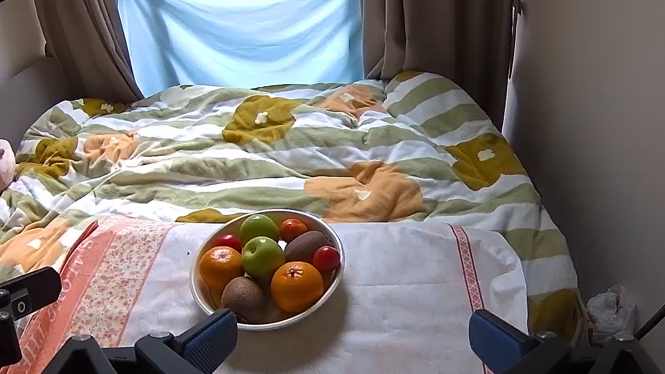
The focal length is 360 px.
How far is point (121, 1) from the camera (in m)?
1.228
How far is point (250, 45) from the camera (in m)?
1.464
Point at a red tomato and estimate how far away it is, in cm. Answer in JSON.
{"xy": [326, 257], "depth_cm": 43.1}
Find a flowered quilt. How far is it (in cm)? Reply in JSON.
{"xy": [402, 147], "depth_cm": 96.1}
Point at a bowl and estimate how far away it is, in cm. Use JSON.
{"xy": [278, 319], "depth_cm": 41.6}
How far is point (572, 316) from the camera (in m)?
0.622
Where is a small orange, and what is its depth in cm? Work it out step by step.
Location: (297, 284)
Opposite edges: (277, 305), (314, 267)
Span in pixels = sqrt((314 - 277)^2 + (305 - 267)^2) = 53 px
Real span: about 6.0 cm
Distance from the camera = focal length * real span / span in pixels = 360 * 6.0 / 53 = 40.8 cm
